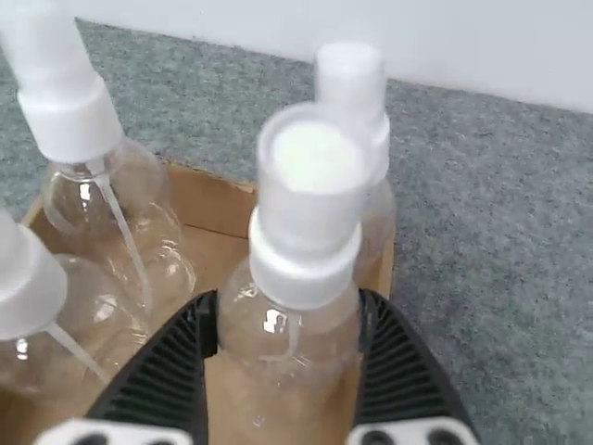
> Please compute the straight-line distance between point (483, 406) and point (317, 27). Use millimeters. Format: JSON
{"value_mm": 322}
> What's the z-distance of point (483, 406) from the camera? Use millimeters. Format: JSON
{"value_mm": 242}
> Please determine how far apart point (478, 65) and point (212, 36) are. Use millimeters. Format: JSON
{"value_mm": 242}
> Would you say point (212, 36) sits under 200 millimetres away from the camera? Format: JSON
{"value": false}
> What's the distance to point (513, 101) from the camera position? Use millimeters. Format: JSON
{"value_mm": 369}
